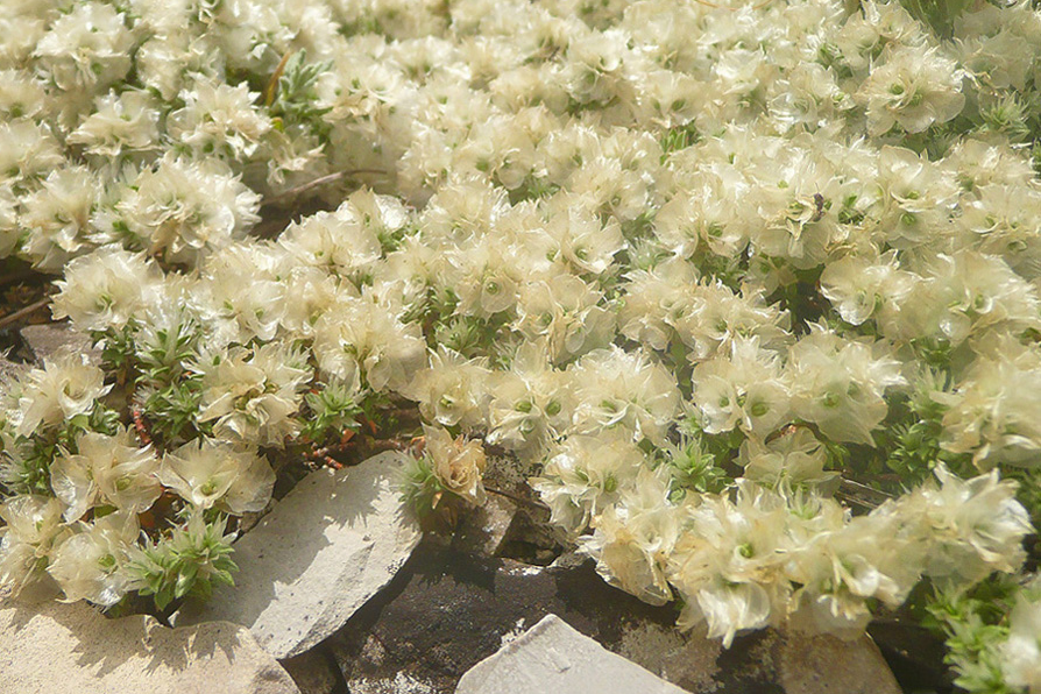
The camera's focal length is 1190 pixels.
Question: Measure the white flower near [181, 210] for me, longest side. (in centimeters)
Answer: 2.0cm

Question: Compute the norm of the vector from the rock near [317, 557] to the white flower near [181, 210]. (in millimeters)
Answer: 45mm

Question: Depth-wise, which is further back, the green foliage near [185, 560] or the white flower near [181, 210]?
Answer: The white flower

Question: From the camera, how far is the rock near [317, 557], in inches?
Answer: 5.0in

